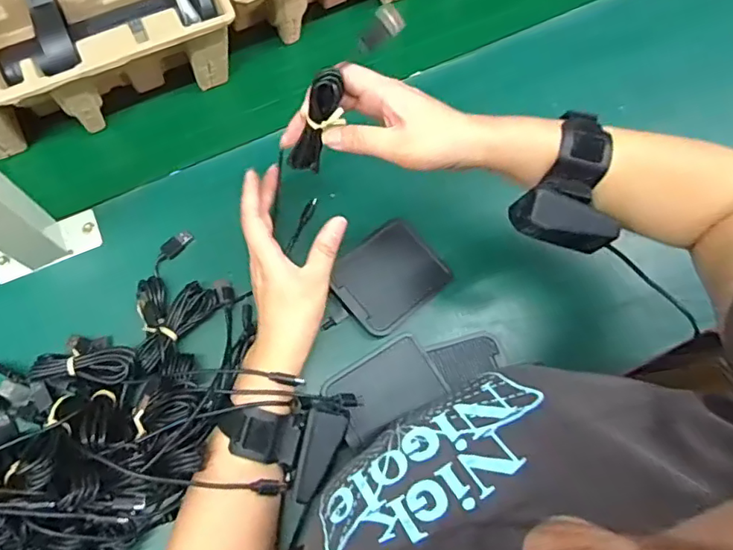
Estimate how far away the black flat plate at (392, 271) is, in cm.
50.0
